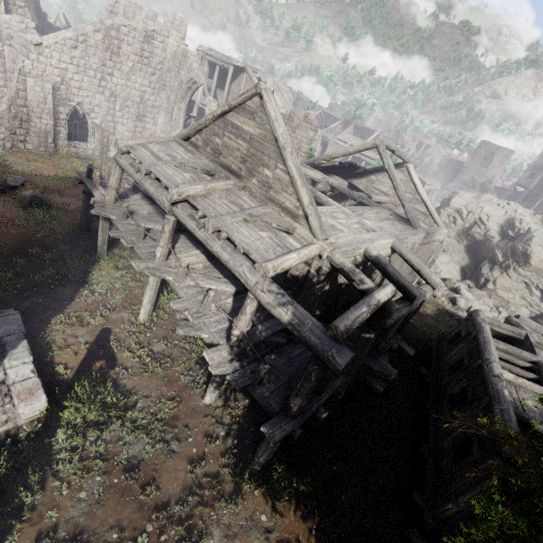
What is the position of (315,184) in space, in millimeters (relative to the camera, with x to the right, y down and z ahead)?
(2636, -5199, 17155)

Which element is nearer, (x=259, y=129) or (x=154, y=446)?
(x=154, y=446)

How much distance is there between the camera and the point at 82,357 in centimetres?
926

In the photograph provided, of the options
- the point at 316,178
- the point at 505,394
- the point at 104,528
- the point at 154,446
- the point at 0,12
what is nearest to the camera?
the point at 104,528

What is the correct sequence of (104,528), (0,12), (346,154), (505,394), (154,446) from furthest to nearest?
(0,12)
(346,154)
(505,394)
(154,446)
(104,528)

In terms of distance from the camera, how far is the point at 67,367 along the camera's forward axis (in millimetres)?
8862

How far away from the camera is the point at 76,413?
7422 mm

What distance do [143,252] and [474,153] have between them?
221 feet

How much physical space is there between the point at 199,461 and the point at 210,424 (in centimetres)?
106

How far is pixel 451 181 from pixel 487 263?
152 feet

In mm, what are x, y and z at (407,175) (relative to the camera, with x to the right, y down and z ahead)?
(9257, -6525, 19517)

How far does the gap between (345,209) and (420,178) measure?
33732 millimetres

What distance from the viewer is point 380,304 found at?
7097 millimetres

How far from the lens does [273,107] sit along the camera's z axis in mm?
9004

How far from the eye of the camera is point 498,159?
176 ft

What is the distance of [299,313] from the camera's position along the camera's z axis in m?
6.59

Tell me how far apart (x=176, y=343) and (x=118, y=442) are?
12.6 feet

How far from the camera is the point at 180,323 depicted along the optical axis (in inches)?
343

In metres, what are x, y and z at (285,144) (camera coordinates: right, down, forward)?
(0.42, -3.92, 8.86)

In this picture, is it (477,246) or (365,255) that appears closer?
(365,255)

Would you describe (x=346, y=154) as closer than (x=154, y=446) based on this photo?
No

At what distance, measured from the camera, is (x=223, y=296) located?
9719mm

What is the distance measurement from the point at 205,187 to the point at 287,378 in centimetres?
654
